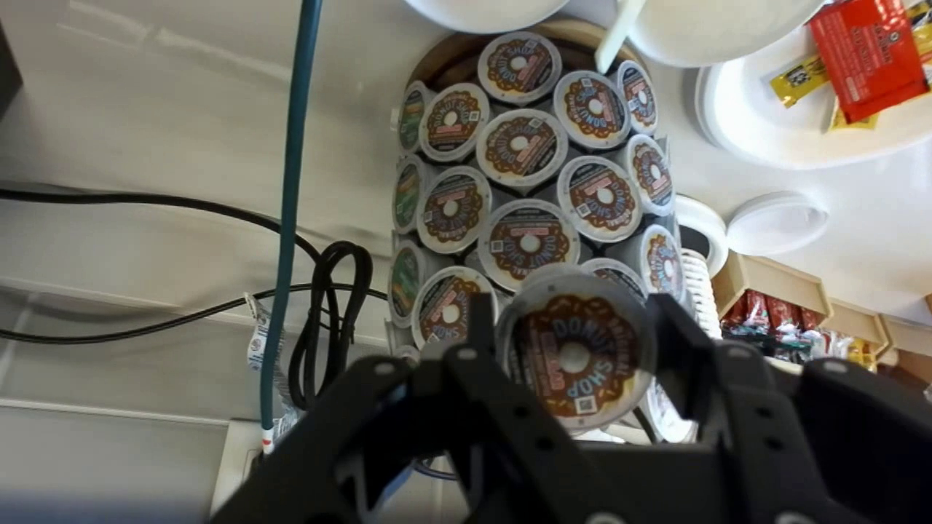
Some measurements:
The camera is 0.312 m above the work surface.
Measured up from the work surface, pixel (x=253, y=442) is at 0.214 m.
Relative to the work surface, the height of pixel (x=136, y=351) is 0.142 m.
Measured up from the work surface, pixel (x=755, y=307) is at 0.059 m.
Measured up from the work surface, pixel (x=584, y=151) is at 0.112 m.
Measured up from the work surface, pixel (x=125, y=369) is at 0.160 m.
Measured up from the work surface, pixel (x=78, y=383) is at 0.177 m.
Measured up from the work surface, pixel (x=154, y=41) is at 0.000 m.
